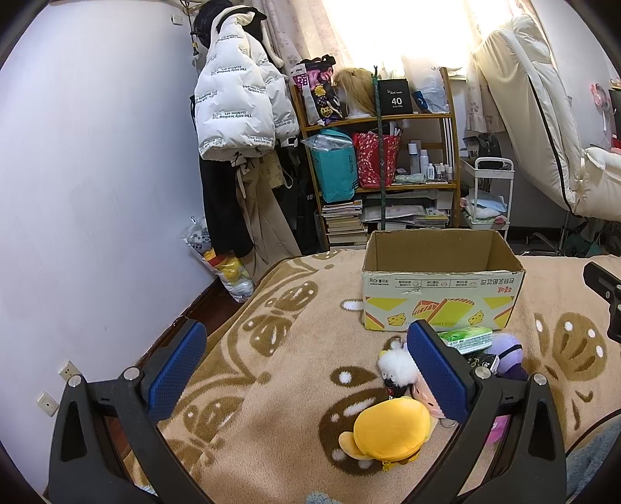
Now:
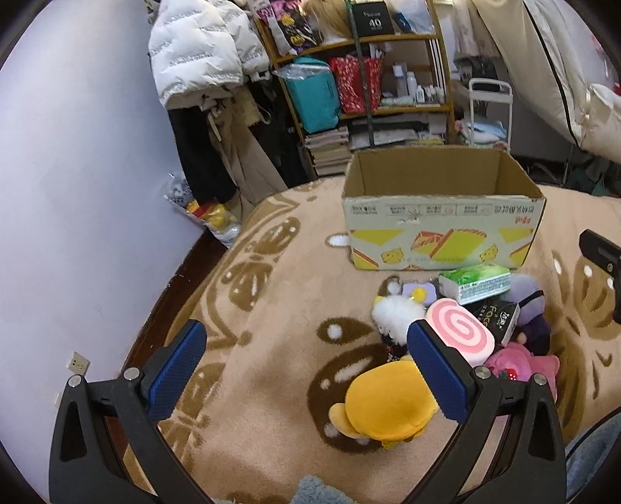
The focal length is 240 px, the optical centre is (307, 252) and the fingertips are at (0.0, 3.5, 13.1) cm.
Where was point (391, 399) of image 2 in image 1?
[392, 425]
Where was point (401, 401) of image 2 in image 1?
[400, 427]
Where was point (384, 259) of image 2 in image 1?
[390, 322]
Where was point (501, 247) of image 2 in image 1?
[486, 312]
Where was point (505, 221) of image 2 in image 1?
[489, 291]
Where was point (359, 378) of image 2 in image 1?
[365, 411]
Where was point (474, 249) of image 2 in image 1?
[463, 315]
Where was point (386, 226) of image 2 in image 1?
[394, 296]
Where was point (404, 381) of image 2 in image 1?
[403, 412]
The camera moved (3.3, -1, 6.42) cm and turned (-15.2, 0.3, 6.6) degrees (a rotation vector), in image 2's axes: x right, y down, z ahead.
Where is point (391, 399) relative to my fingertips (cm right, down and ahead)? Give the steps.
Match in image 1: (392, 425)
Lens distortion: too large to triangulate
Depth by eye: about 16.7 cm
Right of the camera: about 7.2 cm
Down from the camera: about 12.6 cm
Offset = (right, down, depth) - fingertips = (7.2, 12.6, 16.7) - (0.0, 3.5, 13.1) = (7.2, 9.1, 3.6) cm
Would closing now pinch that exact spot? no
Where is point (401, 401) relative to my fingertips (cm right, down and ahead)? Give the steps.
Match in image 1: (400, 427)
Lens distortion: too large to triangulate
Depth by eye: about 16.2 cm
Right of the camera: about 8.0 cm
Down from the camera: about 12.6 cm
Offset = (right, down, depth) - fingertips = (8.0, 12.6, 16.2) - (0.0, 3.5, 13.1) = (8.0, 9.1, 3.1) cm
Would closing now pinch that exact spot? no
